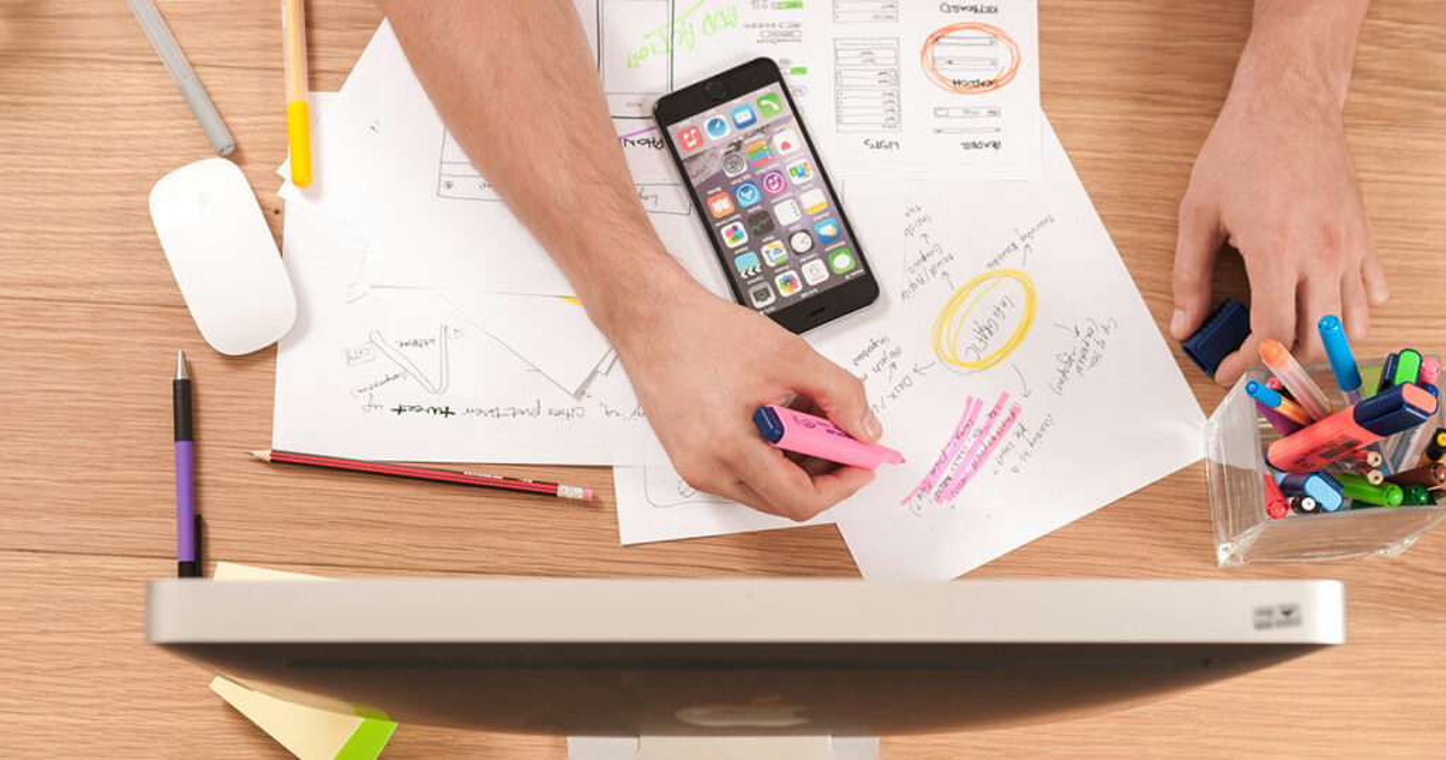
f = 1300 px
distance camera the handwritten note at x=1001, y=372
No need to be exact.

732 millimeters.

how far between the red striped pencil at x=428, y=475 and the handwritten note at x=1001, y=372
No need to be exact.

322 millimeters.

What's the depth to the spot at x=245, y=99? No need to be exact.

758 millimeters.

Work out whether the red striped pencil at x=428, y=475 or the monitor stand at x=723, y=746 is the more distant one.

The red striped pencil.

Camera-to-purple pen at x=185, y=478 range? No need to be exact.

700 millimeters.

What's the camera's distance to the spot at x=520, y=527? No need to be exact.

708 millimeters.

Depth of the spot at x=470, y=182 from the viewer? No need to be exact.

752 millimeters.

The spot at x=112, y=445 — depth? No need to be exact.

717 millimeters.

